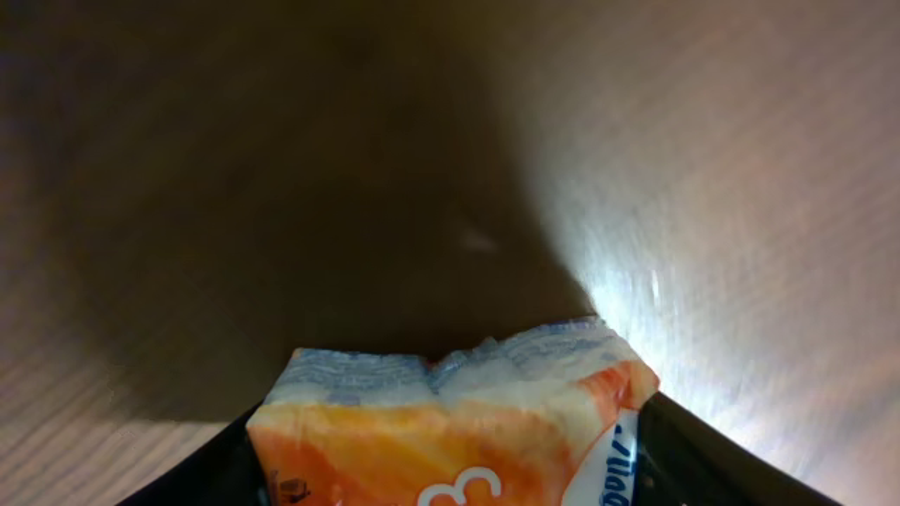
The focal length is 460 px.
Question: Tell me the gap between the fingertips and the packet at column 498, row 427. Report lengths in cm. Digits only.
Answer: 2.8

